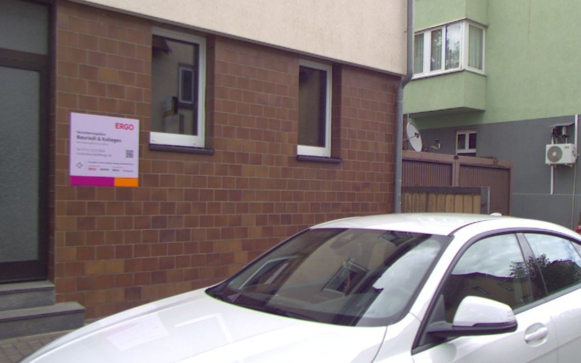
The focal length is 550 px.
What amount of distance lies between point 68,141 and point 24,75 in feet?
2.46

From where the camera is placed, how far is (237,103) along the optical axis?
689cm

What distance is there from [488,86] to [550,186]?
160 inches

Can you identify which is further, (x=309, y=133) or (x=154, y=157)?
(x=309, y=133)

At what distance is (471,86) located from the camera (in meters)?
18.4

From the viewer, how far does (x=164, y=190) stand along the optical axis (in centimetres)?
628

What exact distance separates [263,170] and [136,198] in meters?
1.69

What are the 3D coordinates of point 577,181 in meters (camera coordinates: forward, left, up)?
(16.39, -8.77, 0.02)

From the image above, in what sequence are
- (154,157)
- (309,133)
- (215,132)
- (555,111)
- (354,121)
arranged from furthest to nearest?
(555,111) > (309,133) > (354,121) > (215,132) > (154,157)

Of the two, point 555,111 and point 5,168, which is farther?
point 555,111

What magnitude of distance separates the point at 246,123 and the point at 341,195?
6.08 feet

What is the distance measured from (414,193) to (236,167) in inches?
243

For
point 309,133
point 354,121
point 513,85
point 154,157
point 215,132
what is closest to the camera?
point 154,157

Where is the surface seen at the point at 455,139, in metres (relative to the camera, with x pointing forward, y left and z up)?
(20.06, -6.05, 1.47)

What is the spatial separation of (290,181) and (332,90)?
1615 millimetres

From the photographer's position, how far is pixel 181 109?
286 inches

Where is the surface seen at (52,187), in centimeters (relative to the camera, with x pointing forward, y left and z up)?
(576, 240, -7)

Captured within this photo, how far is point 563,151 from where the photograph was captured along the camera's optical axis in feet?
56.2

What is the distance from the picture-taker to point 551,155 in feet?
54.8

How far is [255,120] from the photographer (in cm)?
701

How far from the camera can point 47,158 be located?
19.0 feet

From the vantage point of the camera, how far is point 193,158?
21.4 feet

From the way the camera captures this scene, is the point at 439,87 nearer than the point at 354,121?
No
